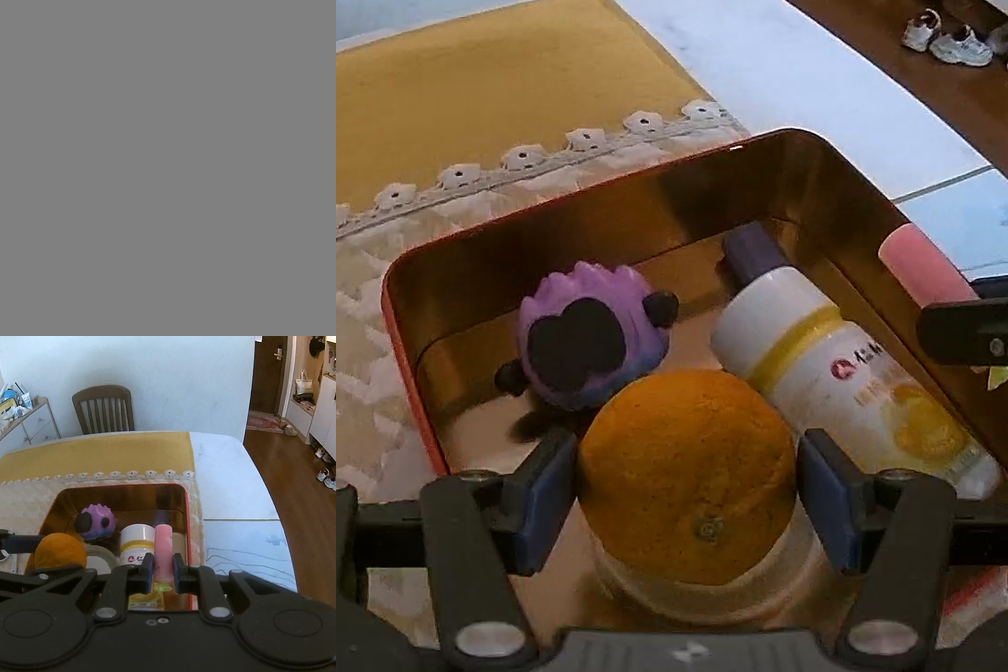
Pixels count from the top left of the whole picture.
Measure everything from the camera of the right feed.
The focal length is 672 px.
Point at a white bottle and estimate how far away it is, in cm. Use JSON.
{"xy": [829, 354], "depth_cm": 21.1}
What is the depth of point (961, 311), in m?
0.170
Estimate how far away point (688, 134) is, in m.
0.359
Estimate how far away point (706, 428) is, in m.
0.133
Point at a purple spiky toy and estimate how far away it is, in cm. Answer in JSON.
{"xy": [588, 336], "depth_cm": 20.7}
